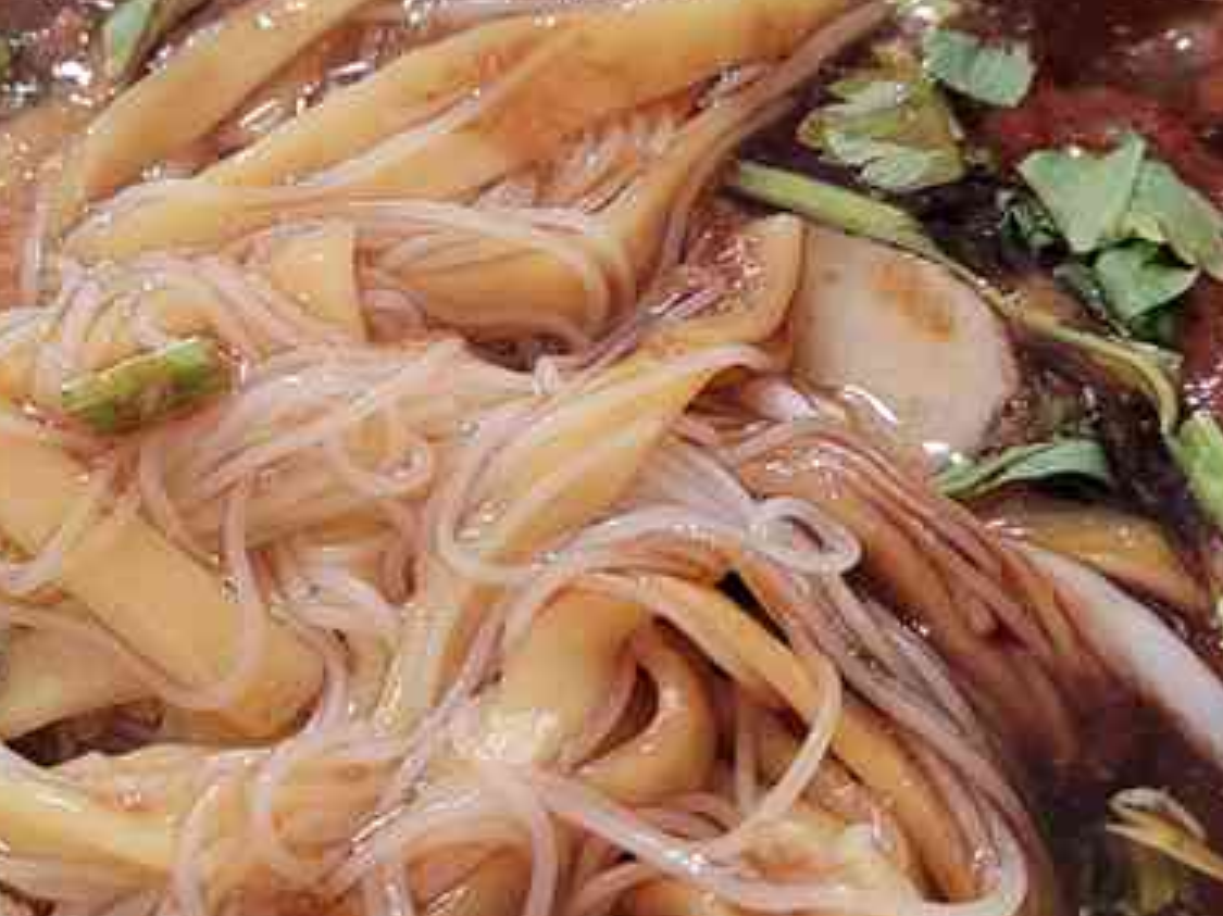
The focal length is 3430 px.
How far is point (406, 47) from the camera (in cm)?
26.1
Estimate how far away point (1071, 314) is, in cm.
24.3
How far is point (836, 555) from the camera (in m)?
0.230
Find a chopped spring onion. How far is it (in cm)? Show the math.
Position in the image: (833, 206)
Edges: (732, 171), (934, 242)
Size in pixels = √((934 - 732)² + (242 - 171)²) = 214 px
Real size ≈ 1.6 cm
Distance = focal length · real size / size in pixels = 3430 · 1.6 / 214 = 25.6 cm
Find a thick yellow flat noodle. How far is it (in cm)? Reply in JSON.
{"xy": [477, 109], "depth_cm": 25.1}
